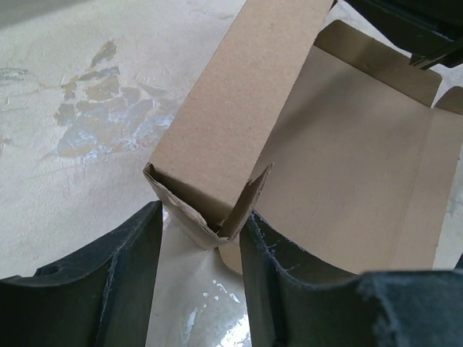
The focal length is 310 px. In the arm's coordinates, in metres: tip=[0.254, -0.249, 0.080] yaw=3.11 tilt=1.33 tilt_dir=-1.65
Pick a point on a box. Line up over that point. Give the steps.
Box: at (340, 152)
Where the gripper would land: (200, 210)
Error right in the image ≈ 0.129 m
Error up in the image ≈ 0.081 m
Image right, in the arm's axes = (cos(yaw), sin(yaw)) = (cos(3.11), sin(3.11)) = (-1.000, 0.032)
Image up, in the arm's axes = (-sin(yaw), cos(yaw)) = (-0.032, -1.000)
Move = error right * image right + error up * image up = 0.129 * (-1.000, 0.032) + 0.081 * (-0.032, -1.000) = (-0.132, -0.077) m
Goal = tip + move = (0.254, -0.249) + (-0.132, -0.077) = (0.122, -0.326) m
Distance to move = sqrt((-0.132)^2 + (-0.077)^2) = 0.153 m
Already lined up (within 0.02 m)? 0.153 >= 0.02, so no
